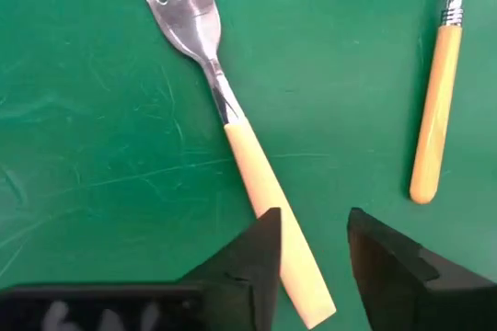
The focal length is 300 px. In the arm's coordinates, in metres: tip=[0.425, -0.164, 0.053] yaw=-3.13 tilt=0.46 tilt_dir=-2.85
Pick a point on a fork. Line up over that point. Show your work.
Fork: pixel (259, 185)
Going straight down, the gripper lands at: (277, 195)
Error right in the image ≈ -0.016 m
Error up in the image ≈ 0.011 m
Image right, in the arm's axes = (cos(yaw), sin(yaw)) = (cos(-3.13), sin(-3.13)) = (-1.000, -0.012)
Image up, in the arm's axes = (-sin(yaw), cos(yaw)) = (0.012, -1.000)
Move = error right · image right + error up · image up = -0.016 · (-1.000, -0.012) + 0.011 · (0.012, -1.000) = (0.016, -0.011) m
Goal = tip + move = (0.425, -0.164) + (0.016, -0.011) = (0.441, -0.175) m
Distance to move = √(0.016² + (-0.011)²) = 0.019 m
Lined up to begin with (within 0.02 m)? 0.019 < 0.02, so yes
